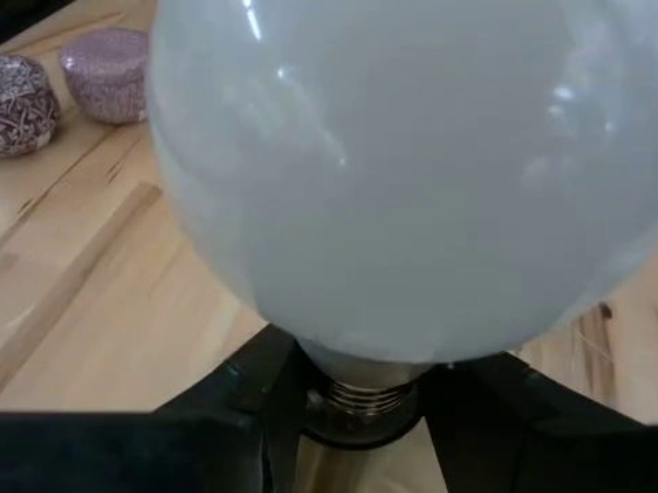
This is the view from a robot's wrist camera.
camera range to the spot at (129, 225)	23 centimeters
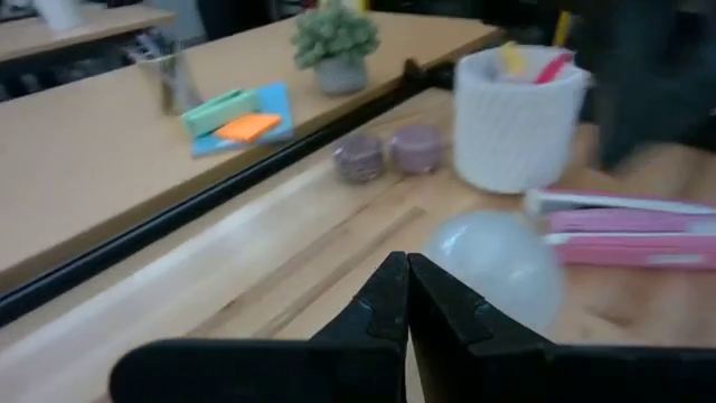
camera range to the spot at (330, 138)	53 centimeters
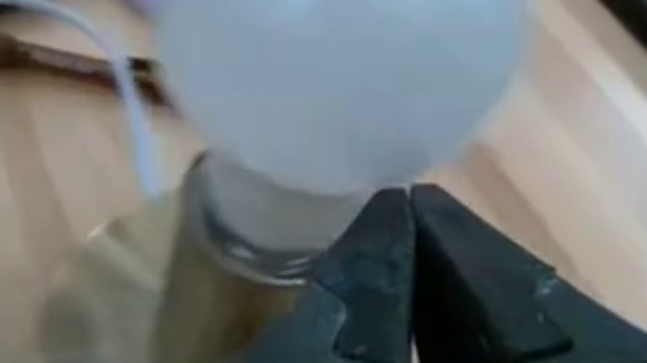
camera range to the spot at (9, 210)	22 centimeters
